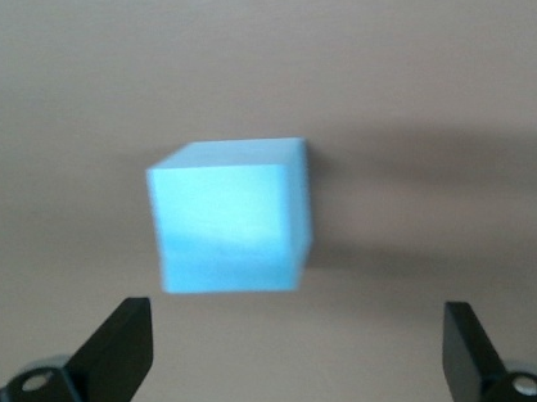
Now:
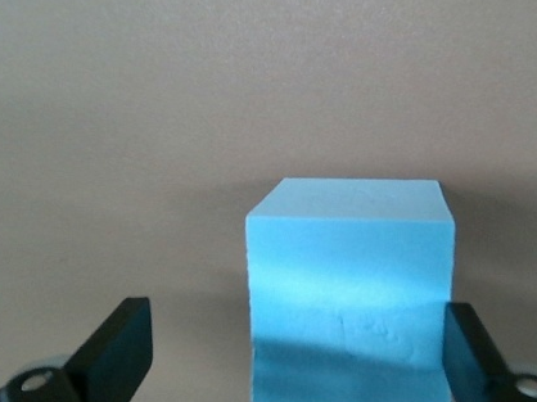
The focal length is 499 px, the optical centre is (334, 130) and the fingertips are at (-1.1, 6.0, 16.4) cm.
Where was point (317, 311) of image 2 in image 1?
[204, 230]
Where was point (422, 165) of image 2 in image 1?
[287, 126]
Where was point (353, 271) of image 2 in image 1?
[223, 202]
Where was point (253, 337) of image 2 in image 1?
[164, 249]
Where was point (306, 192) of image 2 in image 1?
[202, 151]
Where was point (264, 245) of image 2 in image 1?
[163, 190]
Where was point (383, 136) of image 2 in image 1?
[258, 107]
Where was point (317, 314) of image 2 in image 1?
[204, 232]
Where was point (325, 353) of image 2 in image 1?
[206, 257]
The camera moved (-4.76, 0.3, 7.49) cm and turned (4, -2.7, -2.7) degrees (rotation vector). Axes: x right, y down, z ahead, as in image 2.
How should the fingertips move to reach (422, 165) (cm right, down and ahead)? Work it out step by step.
In image 1: (287, 126)
Lens distortion: small
With the camera's turn undone = (287, 126) rotated by (-4, 2.7, 2.7) degrees = (310, 159)
Shift in x = 310 - 422 = -112 px
Pixels from centre = 310 - 334 = -24 px
Depth = (focal length * move right - pixels from centre * move ahead) / shift = (499 * (-4.76) - (-24) * 7.49) / (-112) = (-2375.24 - (-179.76)) / (-112) = -2195.48 / (-112) = 19.6 cm
Right of the camera = (x - centre x) * depth / focal length = (422 - 334) * 19.6 / 499 = 3.5 cm
Down from the camera = (y - centre y) * depth / focal length = (165 - 130) * 19.6 / 499 = 1.4 cm
From the fingertips = (right, down, depth) - fingertips = (3.5, 1.4, 19.6) - (-1.1, 6.0, 16.4) = (4.6, -4.6, 3.2) cm
Between the fingers? no
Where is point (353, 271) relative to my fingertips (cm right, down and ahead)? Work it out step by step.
In image 1: (223, 202)
Lens distortion: small
With the camera's turn undone = (223, 202) rotated by (-4, 2.7, 2.7) degrees = (242, 232)
Shift in x = 242 - 353 = -111 px
Pixels from centre = 242 - 334 = -92 px
Depth = (focal length * move right - pixels from centre * move ahead) / shift = (499 * (-4.76) - (-92) * 7.49) / (-111) = (-2375.24 - (-689.08)) / (-111) = -1686.16 / (-111) = 15.2 cm
Right of the camera = (x - centre x) * depth / focal length = (353 - 334) * 15.2 / 499 = 0.6 cm
Down from the camera = (y - centre y) * depth / focal length = (271 - 130) * 15.2 / 499 = 4.3 cm
From the fingertips = (right, down, depth) - fingertips = (0.6, 4.3, 15.2) - (-1.1, 6.0, 16.4) = (1.7, -1.7, -1.2) cm
Between the fingers? maybe
